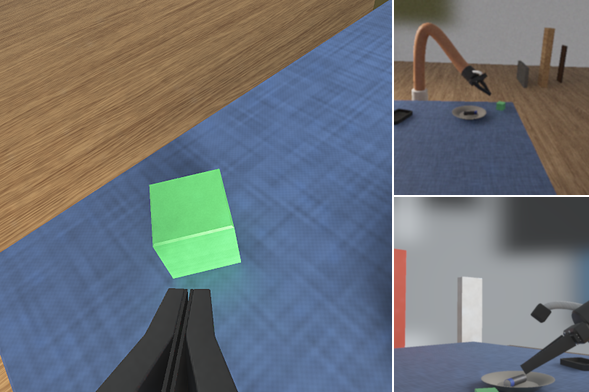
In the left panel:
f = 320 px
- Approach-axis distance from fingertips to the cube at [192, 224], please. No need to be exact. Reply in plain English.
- Depth-wise, along the approach, the cube at [192, 224] lies in front of the fingers by 6 cm.
